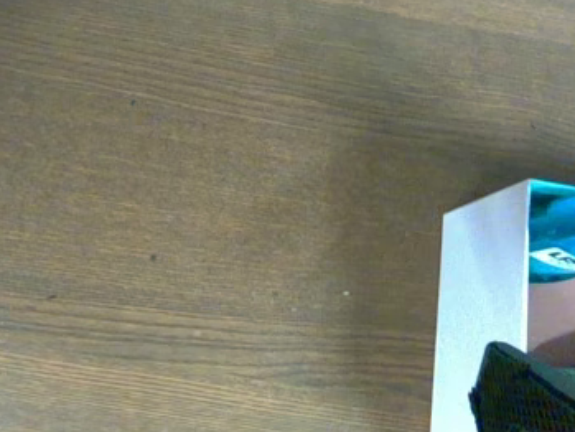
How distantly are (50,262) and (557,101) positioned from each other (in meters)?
0.385

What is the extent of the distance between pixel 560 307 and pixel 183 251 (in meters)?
0.256

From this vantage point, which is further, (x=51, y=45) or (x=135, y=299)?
(x=51, y=45)

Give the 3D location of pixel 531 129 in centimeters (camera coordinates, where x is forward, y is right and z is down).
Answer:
(41.5, 17.8, -6.5)

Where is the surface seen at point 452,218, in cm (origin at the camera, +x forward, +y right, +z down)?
(37.4, 10.8, 0.1)

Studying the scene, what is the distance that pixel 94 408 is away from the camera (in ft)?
1.035

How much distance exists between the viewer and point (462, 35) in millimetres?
423

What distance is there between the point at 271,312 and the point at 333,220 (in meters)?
0.076

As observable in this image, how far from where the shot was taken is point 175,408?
12.78 inches

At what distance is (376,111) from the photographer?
1.295 feet

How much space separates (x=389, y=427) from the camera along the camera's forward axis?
1.143ft

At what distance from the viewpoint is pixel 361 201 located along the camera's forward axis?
377 mm

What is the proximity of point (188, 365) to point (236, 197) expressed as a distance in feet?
0.368

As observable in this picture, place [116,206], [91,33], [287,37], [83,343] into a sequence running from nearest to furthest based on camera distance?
[83,343], [116,206], [91,33], [287,37]

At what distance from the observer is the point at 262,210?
0.362 metres

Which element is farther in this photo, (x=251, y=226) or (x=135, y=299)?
(x=251, y=226)

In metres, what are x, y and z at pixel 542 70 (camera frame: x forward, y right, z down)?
(0.429, 0.194, -0.113)

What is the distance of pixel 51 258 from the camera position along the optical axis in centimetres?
32.8

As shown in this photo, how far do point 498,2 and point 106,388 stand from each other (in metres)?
0.406

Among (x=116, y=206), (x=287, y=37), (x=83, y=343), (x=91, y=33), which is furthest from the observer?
(x=287, y=37)

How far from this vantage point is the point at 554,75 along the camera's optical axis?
1.411 feet

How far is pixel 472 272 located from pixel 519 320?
0.057 m

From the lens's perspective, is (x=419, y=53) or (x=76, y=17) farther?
(x=419, y=53)
